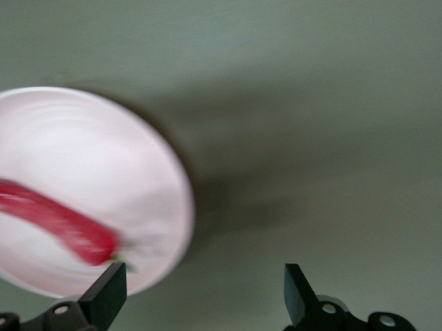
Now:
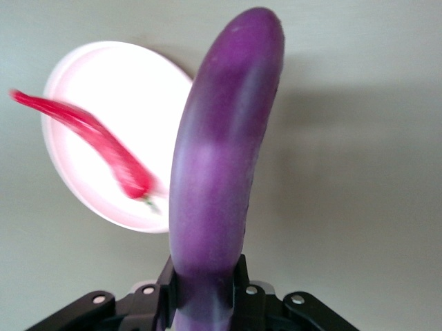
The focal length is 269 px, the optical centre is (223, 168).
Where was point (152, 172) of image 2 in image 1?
[111, 224]
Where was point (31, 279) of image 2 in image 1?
out of view
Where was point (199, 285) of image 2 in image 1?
moved
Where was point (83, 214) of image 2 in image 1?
[35, 303]
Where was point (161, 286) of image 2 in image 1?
on the gripper
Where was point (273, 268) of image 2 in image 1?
[273, 283]
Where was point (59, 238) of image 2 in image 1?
out of view
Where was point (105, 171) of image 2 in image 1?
[51, 243]
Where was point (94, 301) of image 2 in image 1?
on the gripper
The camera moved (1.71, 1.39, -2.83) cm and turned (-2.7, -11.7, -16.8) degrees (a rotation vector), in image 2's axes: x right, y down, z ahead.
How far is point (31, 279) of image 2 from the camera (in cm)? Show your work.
Same point in image 1: out of view, so can't triangulate
Depth ~ 45.4 cm
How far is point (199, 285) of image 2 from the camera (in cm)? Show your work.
Same point in image 1: it moved, so can't triangulate
Depth ~ 12.6 cm
